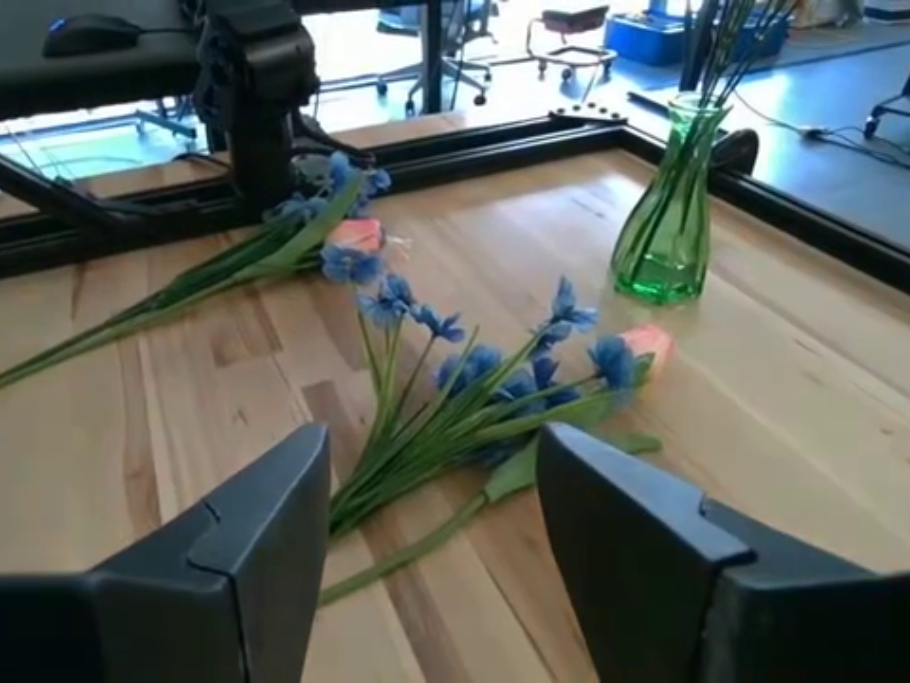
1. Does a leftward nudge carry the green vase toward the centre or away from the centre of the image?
toward the centre
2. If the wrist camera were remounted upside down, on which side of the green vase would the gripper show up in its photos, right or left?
right
